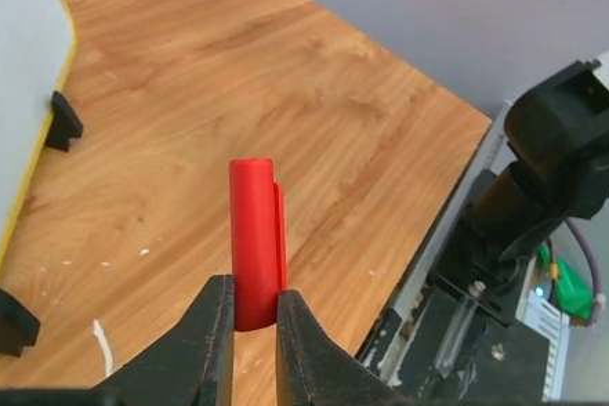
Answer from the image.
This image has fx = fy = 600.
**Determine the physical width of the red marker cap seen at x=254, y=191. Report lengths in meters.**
0.012 m

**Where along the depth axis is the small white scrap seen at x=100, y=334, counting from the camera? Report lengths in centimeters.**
30.8 cm

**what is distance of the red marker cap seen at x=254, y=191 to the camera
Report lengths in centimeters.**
14.2 cm

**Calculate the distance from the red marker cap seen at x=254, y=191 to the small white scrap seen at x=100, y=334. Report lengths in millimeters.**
196 mm

